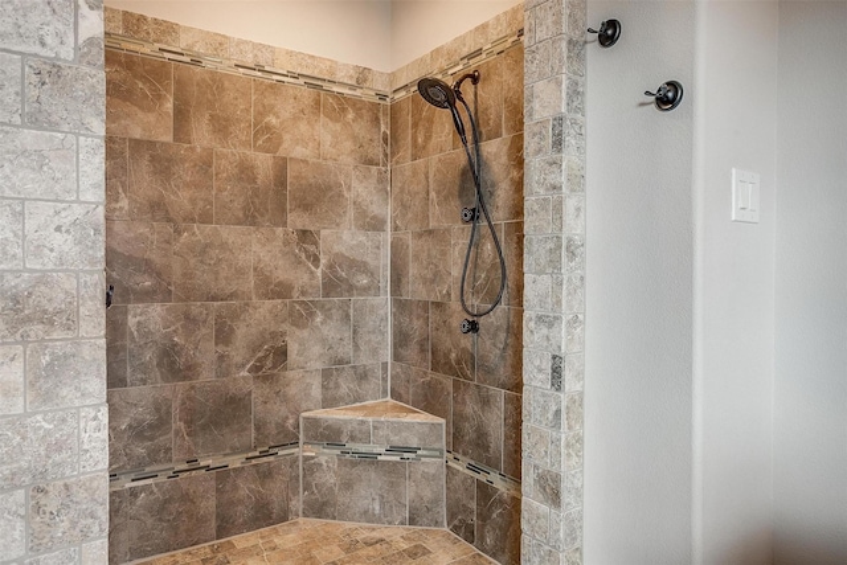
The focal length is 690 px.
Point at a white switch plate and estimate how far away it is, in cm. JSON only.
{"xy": [745, 196], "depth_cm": 159.5}
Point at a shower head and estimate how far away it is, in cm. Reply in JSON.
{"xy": [442, 101], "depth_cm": 216.8}
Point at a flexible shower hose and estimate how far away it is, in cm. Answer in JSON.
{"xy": [474, 221], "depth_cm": 226.4}
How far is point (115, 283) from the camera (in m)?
2.154
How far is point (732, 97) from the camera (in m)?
1.569
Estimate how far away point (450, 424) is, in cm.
239.6
